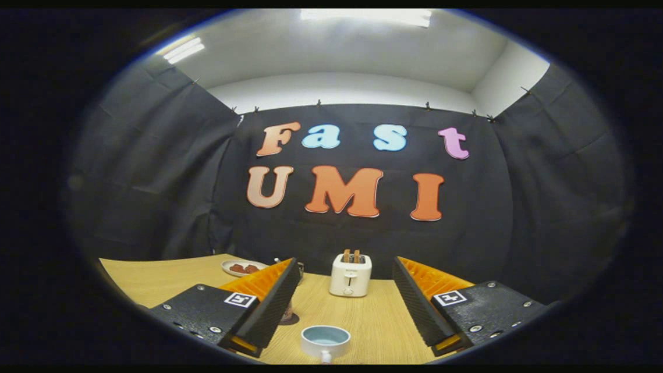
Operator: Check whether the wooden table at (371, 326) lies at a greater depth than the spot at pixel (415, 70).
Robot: No
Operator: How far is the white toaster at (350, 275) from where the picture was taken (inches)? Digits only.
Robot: 20.4
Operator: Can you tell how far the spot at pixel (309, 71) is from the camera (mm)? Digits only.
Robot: 1716
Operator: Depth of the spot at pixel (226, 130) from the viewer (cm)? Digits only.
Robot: 134.5
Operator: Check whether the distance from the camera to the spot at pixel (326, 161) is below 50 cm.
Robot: No
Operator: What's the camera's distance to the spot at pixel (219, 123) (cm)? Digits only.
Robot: 127.0
